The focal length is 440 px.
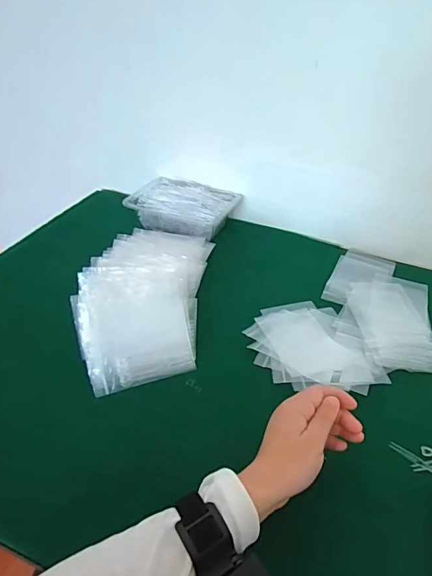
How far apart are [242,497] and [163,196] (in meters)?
0.541

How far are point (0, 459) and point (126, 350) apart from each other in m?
0.270

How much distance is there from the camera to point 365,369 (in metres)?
0.519

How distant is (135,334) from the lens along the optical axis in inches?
20.32

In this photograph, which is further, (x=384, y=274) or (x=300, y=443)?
(x=384, y=274)

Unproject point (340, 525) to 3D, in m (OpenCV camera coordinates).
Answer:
(0.136, 0.258, 0.454)

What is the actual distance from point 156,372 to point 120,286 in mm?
118

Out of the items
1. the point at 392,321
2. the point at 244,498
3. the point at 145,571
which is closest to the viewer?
the point at 145,571

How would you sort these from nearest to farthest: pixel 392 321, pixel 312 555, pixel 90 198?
pixel 312 555 < pixel 392 321 < pixel 90 198

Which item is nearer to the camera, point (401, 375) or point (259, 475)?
point (259, 475)

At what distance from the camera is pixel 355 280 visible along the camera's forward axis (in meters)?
0.666

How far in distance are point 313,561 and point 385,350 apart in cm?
25.8

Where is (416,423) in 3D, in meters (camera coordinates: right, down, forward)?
(0.223, 0.151, 0.468)

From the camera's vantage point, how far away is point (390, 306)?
60.9 centimetres

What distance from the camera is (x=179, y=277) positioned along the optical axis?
0.572 meters

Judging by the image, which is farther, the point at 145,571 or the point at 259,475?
the point at 259,475

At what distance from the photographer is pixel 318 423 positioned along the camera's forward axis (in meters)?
0.380

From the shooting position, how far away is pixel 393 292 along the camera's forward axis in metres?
0.638

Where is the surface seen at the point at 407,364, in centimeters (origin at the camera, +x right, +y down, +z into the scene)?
(23.8, 9.5, 52.7)

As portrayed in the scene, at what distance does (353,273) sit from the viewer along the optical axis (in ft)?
2.237

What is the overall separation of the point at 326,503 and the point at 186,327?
260 mm

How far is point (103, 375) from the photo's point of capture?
0.507 m

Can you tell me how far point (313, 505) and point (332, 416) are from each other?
14.9cm
